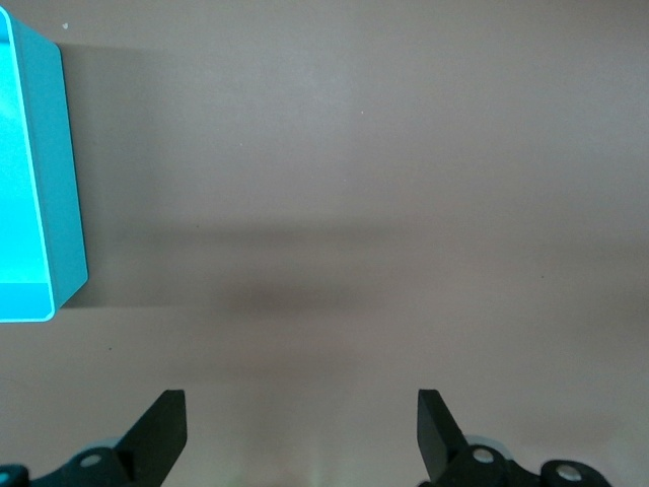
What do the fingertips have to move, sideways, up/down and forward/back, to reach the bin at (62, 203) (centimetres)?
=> Left 30.5 centimetres, up 8.8 centimetres and forward 30.6 centimetres
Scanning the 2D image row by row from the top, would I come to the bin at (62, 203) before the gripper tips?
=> Yes
